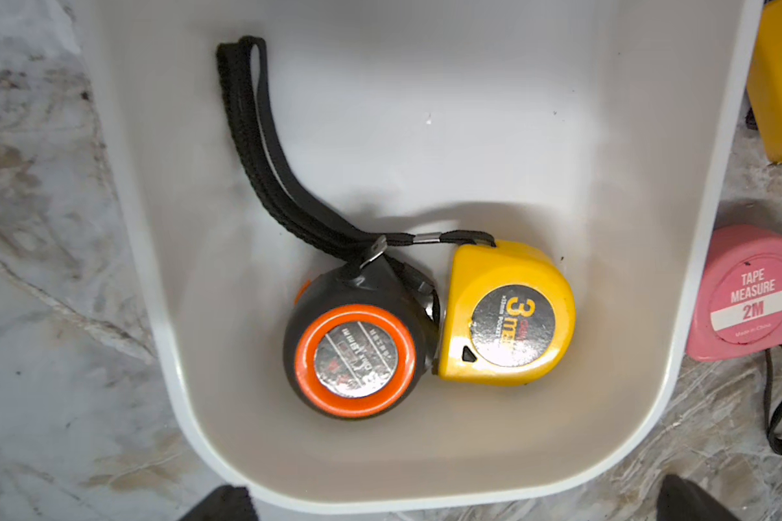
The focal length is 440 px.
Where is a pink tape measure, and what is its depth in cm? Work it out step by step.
Pixel: (751, 315)
Opposite edges: (742, 356), (771, 232)
Span in the image = sqrt((771 - 742)^2 + (356 - 232)^2) = 127 px
Real span ≈ 5.7 cm
Depth = focal length * real span / span in the image = 440 * 5.7 / 127 = 19.7 cm
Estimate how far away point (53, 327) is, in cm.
18.5
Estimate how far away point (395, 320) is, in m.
0.16
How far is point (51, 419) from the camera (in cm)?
19.9
